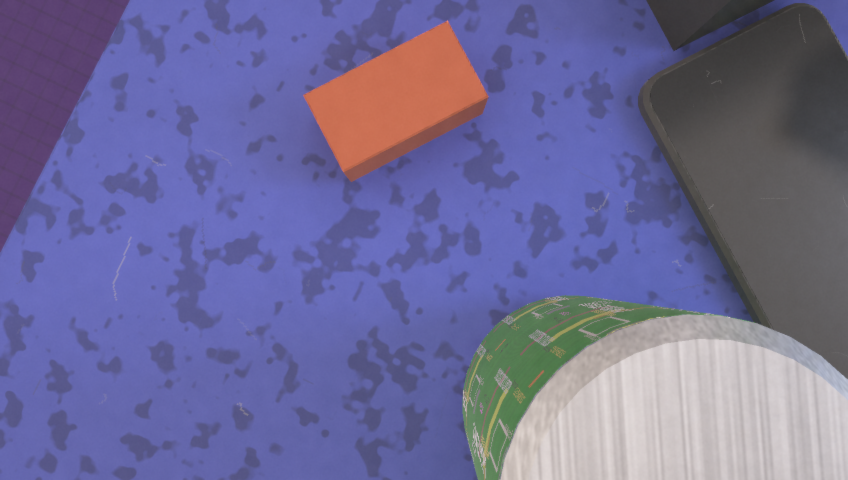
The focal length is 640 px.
(1) How far away does the spot at [264, 358] sit from the point where this was shot?
(1) 10.9cm
(2) 22.1cm
Solution: 2
(2) How far do you reckon the block at [398, 101] is from the spot at [452, 473]?
(1) 5.9cm
(2) 12.7cm
Solution: 2
(3) how far is it the spot at [134, 287] to the spot at [416, 80]
(1) 7.0cm
(2) 12.1cm
Solution: 2
(4) For this image, determine the depth of the block at [398, 101].
(1) 20.3cm
(2) 11.8cm
Solution: 1
(5) What distance is the spot at [645, 435] from the camera at?
(1) 11.1cm
(2) 5.7cm
Solution: 1
(6) How far from the camera would you say the spot at [416, 80] is?
(1) 40.9cm
(2) 82.2cm
(3) 165.2cm
(4) 20.3cm
Solution: 4
(7) What distance is the spot at [452, 473] from the camera at?
(1) 21.9cm
(2) 41.4cm
Solution: 1
(8) How far is the spot at [134, 287] from me, looking through this camera?
(1) 42.8cm
(2) 22.3cm
Solution: 2
